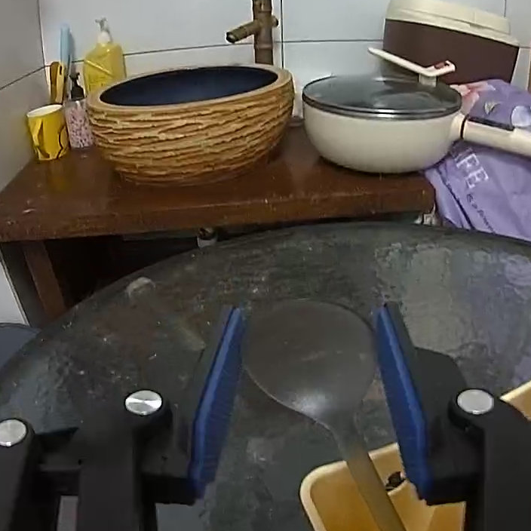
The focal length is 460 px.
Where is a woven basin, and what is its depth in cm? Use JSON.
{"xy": [176, 124], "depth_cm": 66.7}
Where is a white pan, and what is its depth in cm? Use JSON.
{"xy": [378, 124], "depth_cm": 70.3}
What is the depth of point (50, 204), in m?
0.706
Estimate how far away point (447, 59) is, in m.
0.881
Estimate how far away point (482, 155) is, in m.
0.750
